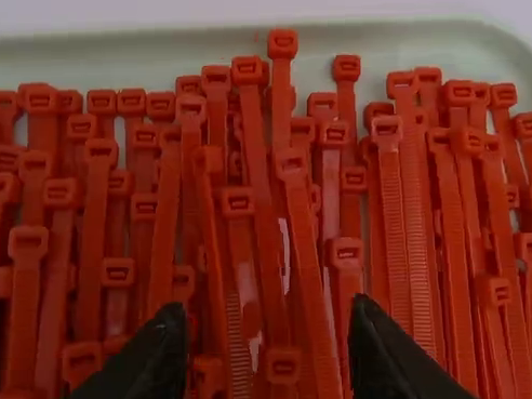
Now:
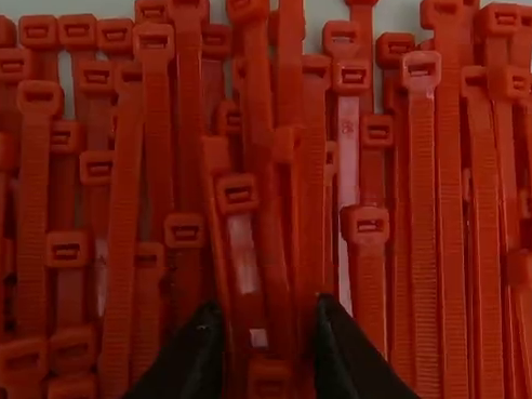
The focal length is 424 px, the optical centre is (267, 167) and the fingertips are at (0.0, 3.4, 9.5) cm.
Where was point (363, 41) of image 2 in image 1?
[346, 109]
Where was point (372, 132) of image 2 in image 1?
[350, 178]
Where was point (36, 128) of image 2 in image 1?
[97, 176]
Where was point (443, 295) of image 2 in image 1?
[414, 310]
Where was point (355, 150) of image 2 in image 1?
[336, 193]
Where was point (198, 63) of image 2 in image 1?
[224, 125]
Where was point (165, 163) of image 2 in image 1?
[197, 203]
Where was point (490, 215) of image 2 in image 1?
[458, 246]
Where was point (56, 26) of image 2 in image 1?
[115, 98]
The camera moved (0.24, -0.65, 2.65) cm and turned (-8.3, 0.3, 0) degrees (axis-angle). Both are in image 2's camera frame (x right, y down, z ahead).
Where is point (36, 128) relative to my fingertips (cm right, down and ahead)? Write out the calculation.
Same point in image 1: (97, 176)
Lens distortion: small
With the camera's turn undone = (97, 176) rotated by (8.3, -0.3, 0) degrees = (93, 114)
Parallax in x = 93 - 36 = 57 px
Pixels from centre = 93 - 267 = -174 px
Depth = (focal length · move right - pixels from centre · move ahead) / parallax = (424 · 0.24 - (-174) · 2.65) / 57 = (101.76 - (-461.1)) / 57 = 562.86 / 57 = 9.9 cm
Right of the camera = (x - centre x) · depth / focal length = (36 - 267) · 9.9 / 424 = -5.4 cm
Down from the camera = (y - centre y) · depth / focal length = (128 - 167) · 9.9 / 424 = -0.9 cm
Offset = (right, down, depth) - fingertips = (-5.4, -0.9, 9.9) - (0.0, 3.4, 9.5) = (-5.4, -4.3, 0.4) cm
Between the fingers? no
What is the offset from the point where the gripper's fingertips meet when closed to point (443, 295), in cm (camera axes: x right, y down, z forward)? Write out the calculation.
Same point in image 1: (414, 310)
Lens distortion: small
With the camera's turn undone = (414, 310) rotated by (8.3, -0.3, 0) degrees = (406, 244)
Parallax in y = 244 - 295 = -51 px
Pixels from centre = 244 - 167 = 77 px
Depth = (focal length · move down - pixels from centre · move ahead) / parallax = (424 · (-0.65) - 77 · 2.65) / (-51) = (-275.6 - 204.05) / (-51) = -479.65 / (-51) = 9.4 cm
Right of the camera = (x - centre x) · depth / focal length = (443 - 267) · 9.4 / 424 = 3.9 cm
Down from the camera = (y - centre y) · depth / focal length = (295 - 167) · 9.4 / 424 = 2.8 cm
Offset = (right, down, depth) - fingertips = (3.9, 2.8, 9.4) - (0.0, 3.4, 9.5) = (3.9, -0.6, -0.1) cm
Between the fingers? maybe
